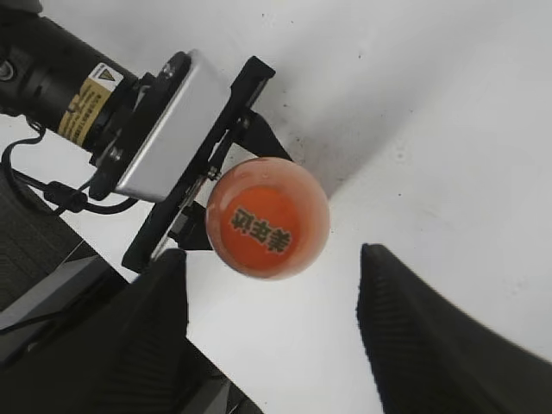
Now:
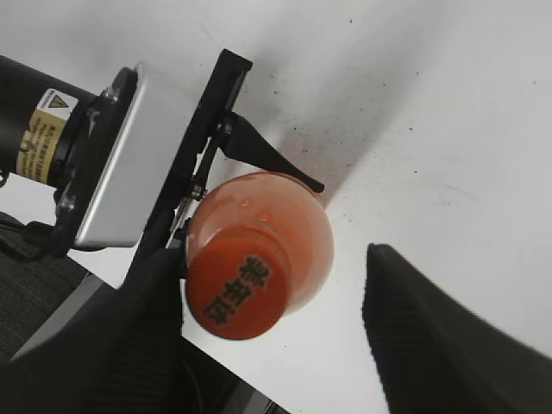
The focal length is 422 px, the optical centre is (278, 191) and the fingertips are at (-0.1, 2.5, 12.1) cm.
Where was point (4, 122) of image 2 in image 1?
[56, 84]
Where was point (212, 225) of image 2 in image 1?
[235, 191]
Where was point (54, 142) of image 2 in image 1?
[98, 109]
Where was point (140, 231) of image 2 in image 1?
[168, 190]
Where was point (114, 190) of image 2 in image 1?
[156, 150]
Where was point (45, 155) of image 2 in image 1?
[87, 118]
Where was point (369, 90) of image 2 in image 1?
[368, 118]
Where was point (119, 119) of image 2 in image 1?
[171, 91]
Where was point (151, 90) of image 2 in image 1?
[201, 72]
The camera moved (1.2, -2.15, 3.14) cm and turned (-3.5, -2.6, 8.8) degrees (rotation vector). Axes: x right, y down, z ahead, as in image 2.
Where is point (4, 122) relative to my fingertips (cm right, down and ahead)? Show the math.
Same point in image 1: (56, 84)
Lens distortion: small
Corrected for the turn = (56, 84) rotated by (3.5, 2.6, -8.8) degrees = (61, 93)
Parallax in x = 61 - 4 = 57 px
Pixels from centre = 61 - 278 = -217 px
Depth = (focal length · move right - pixels from centre · move ahead) / parallax = (422 · 1.2 - (-217) · 3.14) / 57 = (506.4 - (-681.38)) / 57 = 1187.78 / 57 = 20.8 cm
Right of the camera ≈ -13.3 cm
Down from the camera ≈ -3.4 cm
Offset = (right, down, depth) - fingertips = (-13.3, -3.4, 20.8) - (-0.1, 2.5, 12.1) = (-13.2, -5.9, 8.7) cm
Between the fingers? no
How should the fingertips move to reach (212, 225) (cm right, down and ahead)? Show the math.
Same point in image 1: (235, 191)
Lens distortion: small
Corrected for the turn = (235, 191) rotated by (3.5, 2.6, -8.8) degrees = (253, 170)
Parallax in y = 170 - 225 = -55 px
Pixels from centre = 170 - 191 = -21 px
Depth = (focal length · move down - pixels from centre · move ahead) / parallax = (422 · (-2.15) - (-21) · 3.14) / (-55) = (-907.3 - (-65.94)) / (-55) = -841.36 / (-55) = 15.3 cm
Right of the camera = (x - centre x) · depth / focal length = (212 - 278) · 15.3 / 422 = -2.4 cm
Down from the camera = (y - centre y) · depth / focal length = (225 - 191) · 15.3 / 422 = 1.2 cm
Offset = (right, down, depth) - fingertips = (-2.4, 1.2, 15.3) - (-0.1, 2.5, 12.1) = (-2.3, -1.3, 3.2) cm
Between the fingers? no
